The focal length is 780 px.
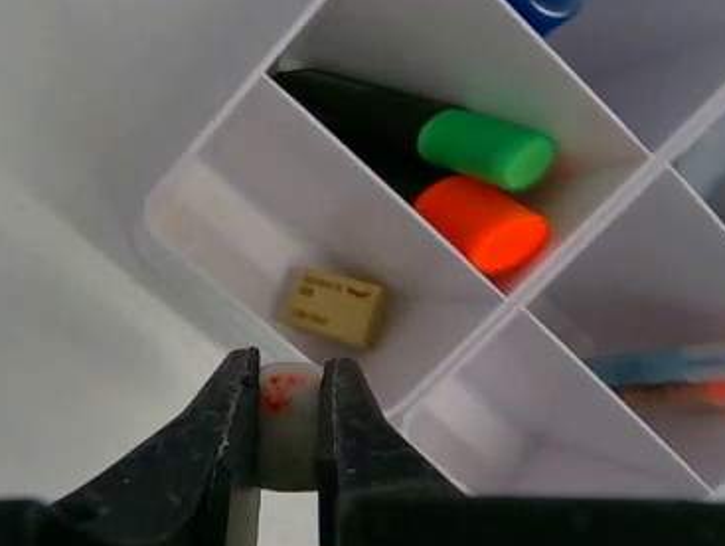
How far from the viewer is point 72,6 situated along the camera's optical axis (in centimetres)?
26.9

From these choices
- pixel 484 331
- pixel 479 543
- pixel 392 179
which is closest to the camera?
pixel 479 543

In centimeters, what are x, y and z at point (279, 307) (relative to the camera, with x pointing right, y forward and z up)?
(-3.1, 28.7, -1.3)

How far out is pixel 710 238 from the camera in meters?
0.225

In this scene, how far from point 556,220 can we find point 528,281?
0.021 metres

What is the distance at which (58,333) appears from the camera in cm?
26.2

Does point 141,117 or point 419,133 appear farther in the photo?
point 141,117

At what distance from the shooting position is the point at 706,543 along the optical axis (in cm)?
3.3

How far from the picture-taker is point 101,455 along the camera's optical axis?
265 mm

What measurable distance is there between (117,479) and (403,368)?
6.31 inches

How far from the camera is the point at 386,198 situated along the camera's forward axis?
212 mm

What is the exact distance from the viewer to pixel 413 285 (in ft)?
0.835

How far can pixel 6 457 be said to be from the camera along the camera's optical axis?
0.254 metres

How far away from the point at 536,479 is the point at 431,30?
0.182 metres

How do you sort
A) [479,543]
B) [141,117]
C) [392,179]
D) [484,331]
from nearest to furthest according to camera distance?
[479,543], [484,331], [392,179], [141,117]

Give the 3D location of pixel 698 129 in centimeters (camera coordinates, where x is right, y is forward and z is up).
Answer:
(8.9, 21.0, 3.8)

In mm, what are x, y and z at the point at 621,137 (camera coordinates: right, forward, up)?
(70, 213, 36)

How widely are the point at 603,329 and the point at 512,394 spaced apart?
47mm

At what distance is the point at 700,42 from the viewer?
227mm

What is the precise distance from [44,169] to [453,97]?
141 mm

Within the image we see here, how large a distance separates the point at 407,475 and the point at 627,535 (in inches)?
2.21

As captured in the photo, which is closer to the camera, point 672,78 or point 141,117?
point 672,78
